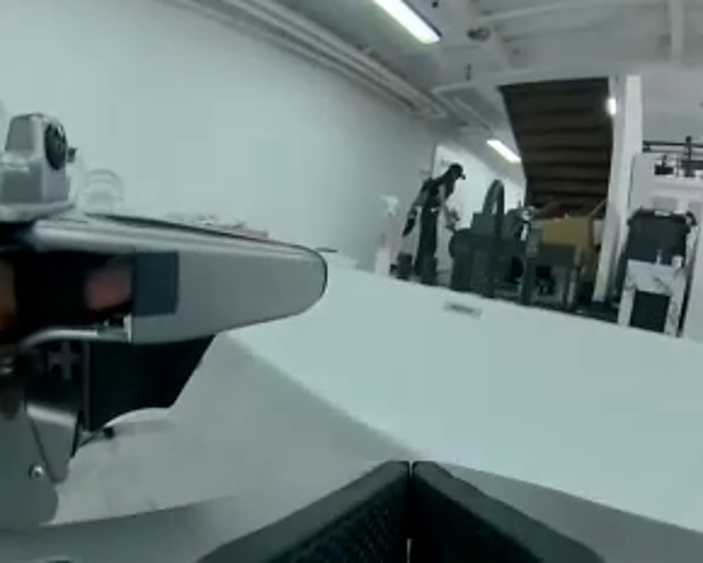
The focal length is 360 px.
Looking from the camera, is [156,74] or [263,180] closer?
[156,74]

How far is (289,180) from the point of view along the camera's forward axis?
3.718m

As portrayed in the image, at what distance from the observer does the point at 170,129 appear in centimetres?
289.6

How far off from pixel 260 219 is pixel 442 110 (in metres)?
2.743

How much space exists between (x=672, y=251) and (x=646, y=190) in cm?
148.4

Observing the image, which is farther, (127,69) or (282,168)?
(282,168)

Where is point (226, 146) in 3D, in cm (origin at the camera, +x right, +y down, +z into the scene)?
(-116.5, -122.2, 323.9)

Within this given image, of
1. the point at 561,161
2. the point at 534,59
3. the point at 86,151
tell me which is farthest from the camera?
the point at 561,161

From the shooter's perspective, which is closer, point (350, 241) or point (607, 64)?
point (607, 64)

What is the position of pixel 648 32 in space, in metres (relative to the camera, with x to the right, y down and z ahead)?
(2.454, -2.178, 2.133)

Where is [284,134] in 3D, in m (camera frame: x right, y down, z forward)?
(-0.698, -1.475, 3.585)

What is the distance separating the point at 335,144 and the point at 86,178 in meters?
2.488

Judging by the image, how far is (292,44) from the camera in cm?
325.5

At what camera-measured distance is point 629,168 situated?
308.8cm

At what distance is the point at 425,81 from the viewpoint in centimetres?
415.8

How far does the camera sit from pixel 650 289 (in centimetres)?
208.0

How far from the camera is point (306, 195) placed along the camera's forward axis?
3886 millimetres

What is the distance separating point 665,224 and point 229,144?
397.3 centimetres

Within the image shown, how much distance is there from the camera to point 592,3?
1.885m

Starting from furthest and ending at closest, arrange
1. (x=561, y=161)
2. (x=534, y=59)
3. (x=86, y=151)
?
(x=561, y=161), (x=534, y=59), (x=86, y=151)

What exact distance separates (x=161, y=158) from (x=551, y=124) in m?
4.140

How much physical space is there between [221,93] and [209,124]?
1.041ft

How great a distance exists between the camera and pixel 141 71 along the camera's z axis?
262.7cm
